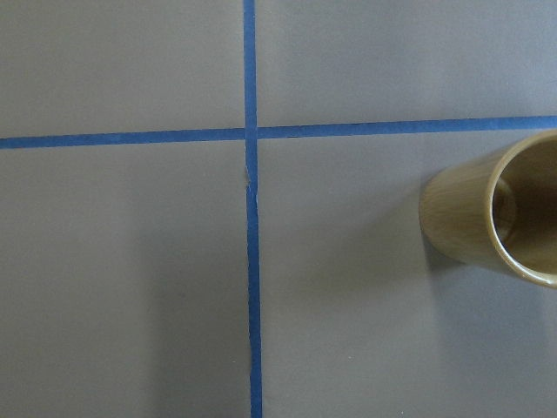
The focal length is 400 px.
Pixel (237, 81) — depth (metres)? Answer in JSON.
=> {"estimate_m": 0.349}
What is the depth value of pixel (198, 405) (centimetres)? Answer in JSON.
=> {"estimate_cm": 34.9}
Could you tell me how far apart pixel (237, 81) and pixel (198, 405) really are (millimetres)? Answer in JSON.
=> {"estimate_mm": 283}
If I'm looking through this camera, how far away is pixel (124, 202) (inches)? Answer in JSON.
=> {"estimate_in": 14.0}
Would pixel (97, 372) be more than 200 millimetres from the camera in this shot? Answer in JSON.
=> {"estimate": true}
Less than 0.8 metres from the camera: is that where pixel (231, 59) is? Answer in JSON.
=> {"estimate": true}
